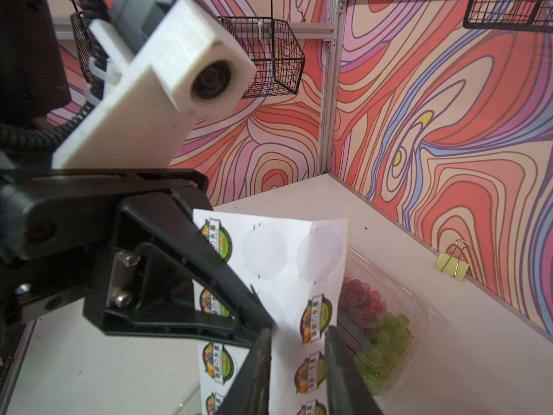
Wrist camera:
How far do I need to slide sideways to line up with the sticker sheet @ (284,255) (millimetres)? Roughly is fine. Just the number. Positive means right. -7
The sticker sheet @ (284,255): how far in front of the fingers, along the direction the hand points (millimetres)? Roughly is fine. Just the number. 16
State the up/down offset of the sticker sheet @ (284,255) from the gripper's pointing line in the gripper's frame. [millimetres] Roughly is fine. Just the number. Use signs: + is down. -28
